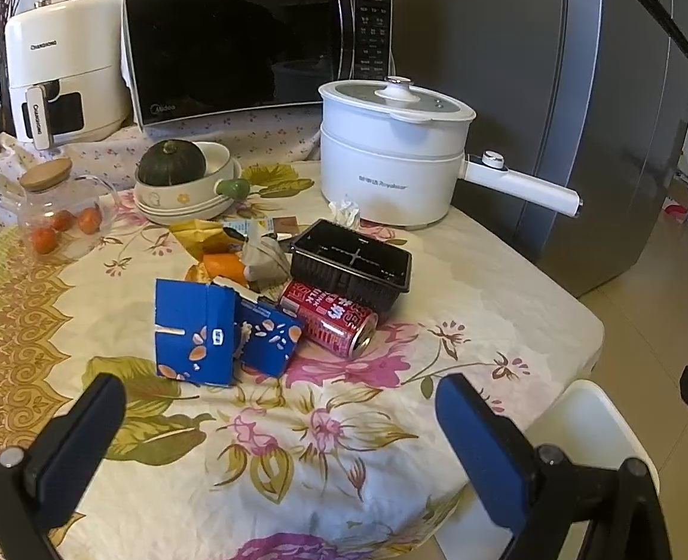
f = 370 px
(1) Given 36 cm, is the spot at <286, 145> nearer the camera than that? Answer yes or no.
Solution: No.
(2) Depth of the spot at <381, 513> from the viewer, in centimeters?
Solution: 24 cm from the camera.
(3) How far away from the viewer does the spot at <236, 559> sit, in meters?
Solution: Somewhere near 0.20 m.
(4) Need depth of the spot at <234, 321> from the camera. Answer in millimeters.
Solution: Maybe 306 mm.
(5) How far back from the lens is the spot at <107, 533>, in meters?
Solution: That's 0.18 m.
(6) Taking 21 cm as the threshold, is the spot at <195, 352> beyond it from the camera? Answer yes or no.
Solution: Yes.
